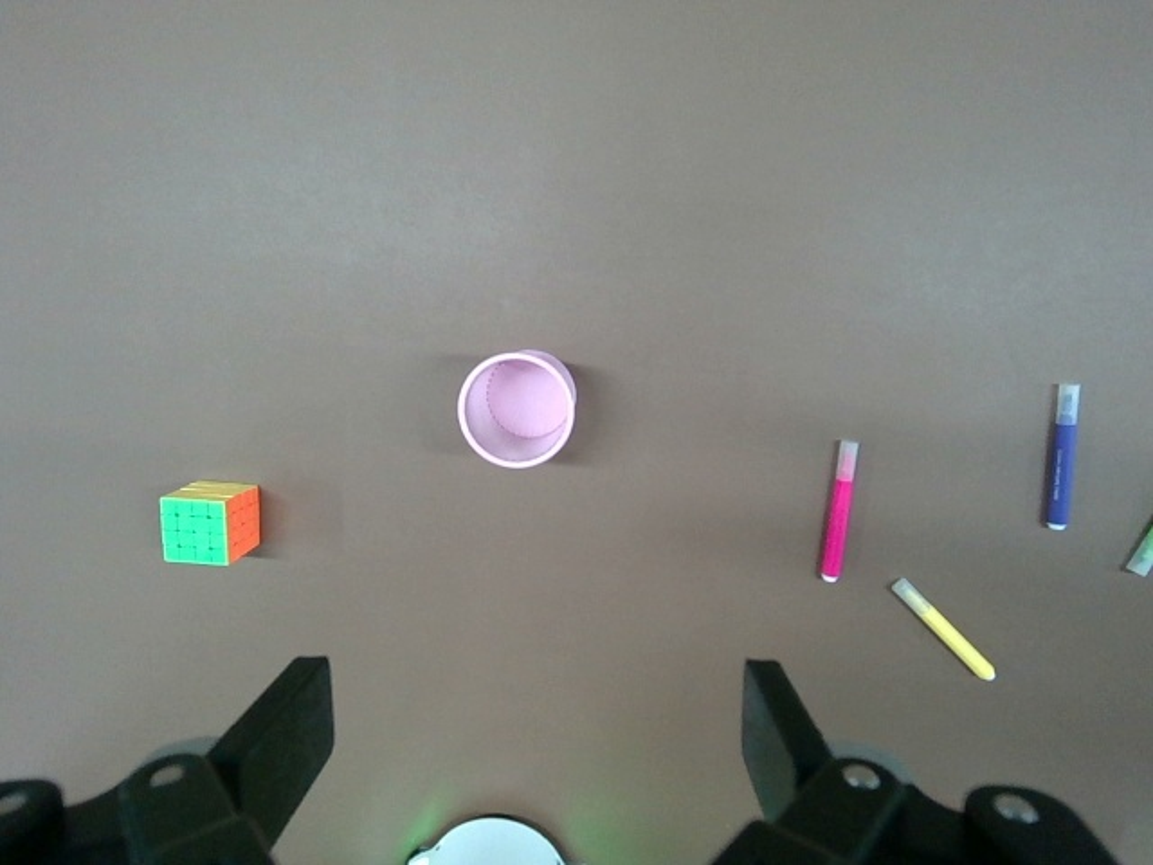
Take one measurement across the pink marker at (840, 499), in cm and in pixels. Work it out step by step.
Real size: about 13.1 cm
Edge pixels: (829, 581), (849, 440)
Apparent size = sqrt((849 - 829)^2 + (581 - 440)^2) = 142 px
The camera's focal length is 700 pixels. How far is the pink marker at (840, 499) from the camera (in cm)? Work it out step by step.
Depth = focal length * real size / apparent size = 700 * 13.1 / 142 = 64.6 cm
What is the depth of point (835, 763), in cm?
11.0
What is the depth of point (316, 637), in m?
0.690
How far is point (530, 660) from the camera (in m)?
0.684
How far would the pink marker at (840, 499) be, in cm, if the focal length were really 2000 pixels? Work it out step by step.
Depth = focal length * real size / apparent size = 2000 * 13.1 / 142 = 184.5 cm
